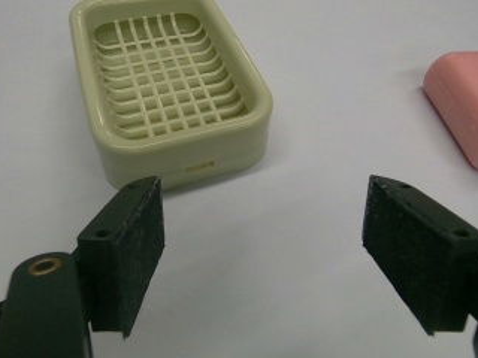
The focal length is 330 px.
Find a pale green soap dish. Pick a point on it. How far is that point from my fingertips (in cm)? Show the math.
Where the fingertips would meet: pixel (257, 200), depth ≈ 11.4 cm
Pale green soap dish: pixel (175, 93), depth ≈ 17.2 cm
Ahead = object depth - fingertip depth = 17.2 - 11.4 = 5.8 cm
Right of the fingertips ≈ -3.9 cm
Down from the fingertips ≈ -5.3 cm
Total distance = √(ahead² + right² + down²) = √(5.8² + (-3.9)² + (-5.3)²) = 8.8 cm
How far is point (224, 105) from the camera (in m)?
0.173
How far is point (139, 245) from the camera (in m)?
0.081
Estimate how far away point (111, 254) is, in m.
0.067
